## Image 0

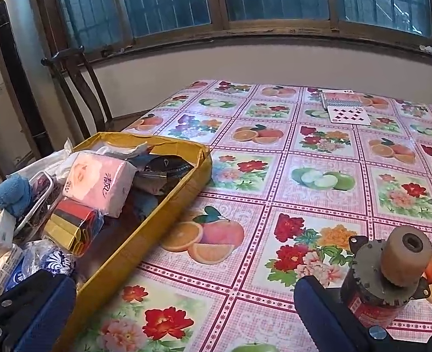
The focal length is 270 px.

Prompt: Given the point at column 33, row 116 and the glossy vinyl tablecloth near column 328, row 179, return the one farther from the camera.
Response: The point at column 33, row 116

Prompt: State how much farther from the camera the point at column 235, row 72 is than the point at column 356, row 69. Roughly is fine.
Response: Roughly 24 centimeters

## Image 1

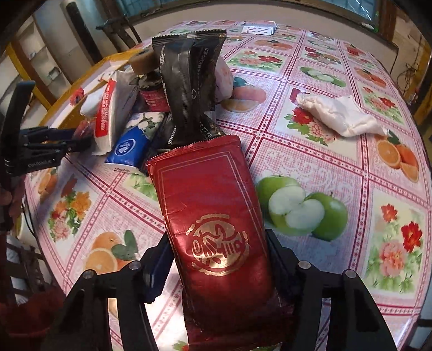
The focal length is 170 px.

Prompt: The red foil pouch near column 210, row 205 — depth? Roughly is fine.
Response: Roughly 10 centimeters

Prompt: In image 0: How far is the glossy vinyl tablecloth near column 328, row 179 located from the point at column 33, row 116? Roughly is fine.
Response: Roughly 191 centimeters

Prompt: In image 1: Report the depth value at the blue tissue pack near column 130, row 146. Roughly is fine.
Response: Roughly 16 centimeters

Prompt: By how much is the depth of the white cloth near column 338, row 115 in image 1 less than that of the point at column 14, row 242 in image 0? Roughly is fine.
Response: 8 centimeters

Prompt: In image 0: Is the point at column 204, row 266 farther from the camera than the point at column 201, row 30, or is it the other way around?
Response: The point at column 201, row 30

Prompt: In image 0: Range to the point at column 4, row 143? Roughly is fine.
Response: Roughly 158 centimeters

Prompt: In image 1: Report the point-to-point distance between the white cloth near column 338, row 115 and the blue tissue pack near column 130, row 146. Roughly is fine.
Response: Roughly 23 centimeters

